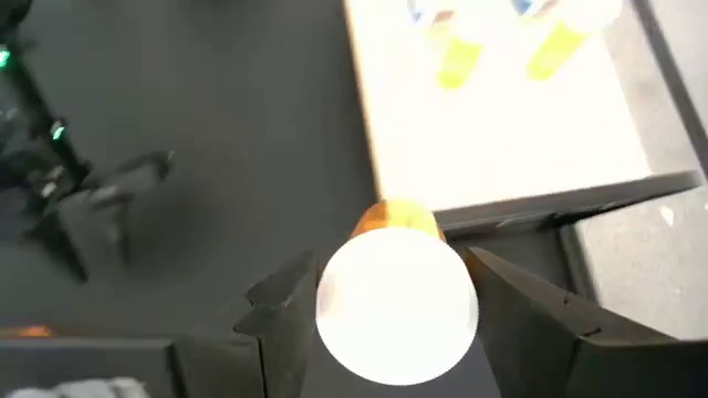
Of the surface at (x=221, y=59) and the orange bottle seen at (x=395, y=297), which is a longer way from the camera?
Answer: the surface at (x=221, y=59)
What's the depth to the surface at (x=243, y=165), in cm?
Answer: approx. 41.4 cm
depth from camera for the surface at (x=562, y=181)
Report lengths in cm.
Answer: approx. 26.5 cm
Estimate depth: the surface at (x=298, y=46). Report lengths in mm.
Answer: approx. 450 mm
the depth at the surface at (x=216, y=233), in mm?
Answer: approx. 396 mm
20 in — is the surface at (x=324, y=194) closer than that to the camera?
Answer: yes
